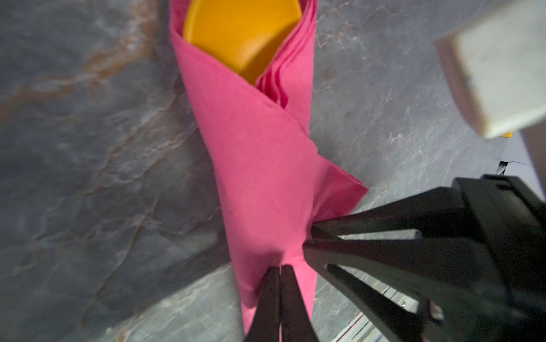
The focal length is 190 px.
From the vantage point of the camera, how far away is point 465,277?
0.062 metres

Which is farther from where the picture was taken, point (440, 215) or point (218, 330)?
point (218, 330)

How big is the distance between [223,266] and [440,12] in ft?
0.717

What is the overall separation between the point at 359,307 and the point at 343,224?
4.2cm

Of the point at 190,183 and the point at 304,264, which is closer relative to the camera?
the point at 190,183

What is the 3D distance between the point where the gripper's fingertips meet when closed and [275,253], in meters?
0.011

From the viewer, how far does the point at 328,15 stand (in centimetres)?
9.2

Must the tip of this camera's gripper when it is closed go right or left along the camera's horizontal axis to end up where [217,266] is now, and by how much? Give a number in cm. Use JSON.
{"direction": "left", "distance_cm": 3.0}

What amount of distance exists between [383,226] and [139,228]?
0.117m

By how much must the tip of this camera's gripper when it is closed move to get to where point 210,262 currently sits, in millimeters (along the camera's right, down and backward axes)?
(-33, -7, -3)

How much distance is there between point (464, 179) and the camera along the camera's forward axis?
0.335 feet

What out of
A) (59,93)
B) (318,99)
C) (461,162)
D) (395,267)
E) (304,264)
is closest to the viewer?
(59,93)

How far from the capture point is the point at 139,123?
2.61 inches

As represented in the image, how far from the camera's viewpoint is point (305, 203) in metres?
0.105

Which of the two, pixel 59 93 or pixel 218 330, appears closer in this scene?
pixel 59 93

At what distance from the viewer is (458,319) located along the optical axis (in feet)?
0.228

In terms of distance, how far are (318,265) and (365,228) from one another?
0.034 meters

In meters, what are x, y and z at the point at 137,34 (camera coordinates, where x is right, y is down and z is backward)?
(-0.043, -0.039, -0.060)

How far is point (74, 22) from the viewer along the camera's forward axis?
5.2cm

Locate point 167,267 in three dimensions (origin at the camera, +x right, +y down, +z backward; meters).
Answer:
(-0.049, 0.041, -0.086)

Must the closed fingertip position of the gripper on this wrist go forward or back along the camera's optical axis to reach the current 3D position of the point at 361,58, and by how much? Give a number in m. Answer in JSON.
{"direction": "forward", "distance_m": 0.018}

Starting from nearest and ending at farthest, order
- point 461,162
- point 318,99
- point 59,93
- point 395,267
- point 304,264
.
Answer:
point 59,93 < point 395,267 < point 318,99 < point 304,264 < point 461,162

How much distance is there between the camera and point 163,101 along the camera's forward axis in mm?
68

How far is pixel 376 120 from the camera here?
0.136m

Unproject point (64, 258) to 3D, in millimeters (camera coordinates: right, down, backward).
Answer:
(-73, 29, -66)

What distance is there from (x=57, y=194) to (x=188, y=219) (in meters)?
0.041

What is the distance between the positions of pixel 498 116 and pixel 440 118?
0.589 ft
